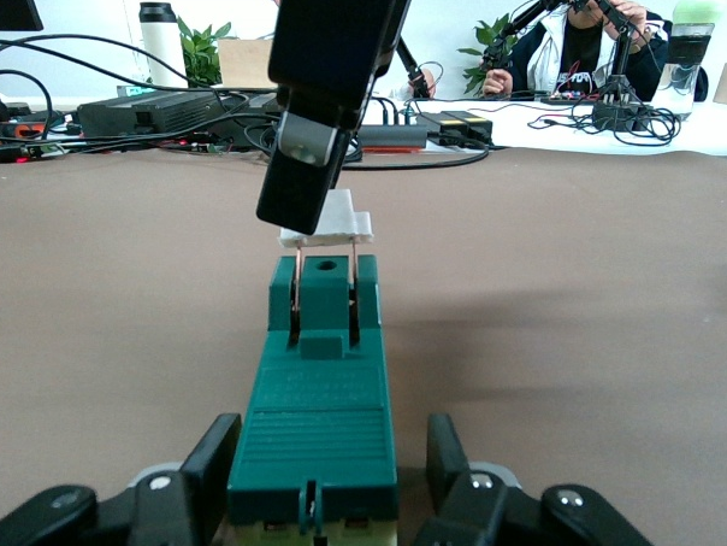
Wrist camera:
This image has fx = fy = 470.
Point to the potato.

not in view

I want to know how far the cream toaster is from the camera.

no cream toaster in view

Give a pixel on a white handle, and its distance along the optical axis in inches.

[332, 225], 7.9 inches

